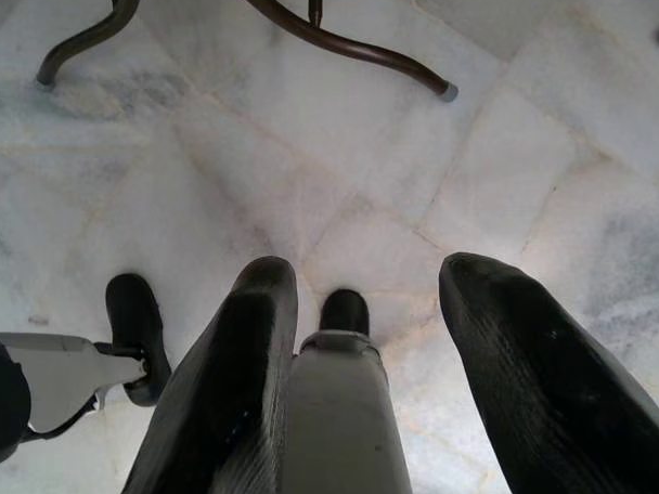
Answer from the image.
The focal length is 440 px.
Operator: Pixel (569, 333) closer than 10 centimeters to the lens? Yes or no?
Robot: Yes.
Operator: Checking: how far is the table leg at (335, 38) from my camera right now? Use cm. Answer in a sentence.
Robot: It's about 54.0 centimeters away.
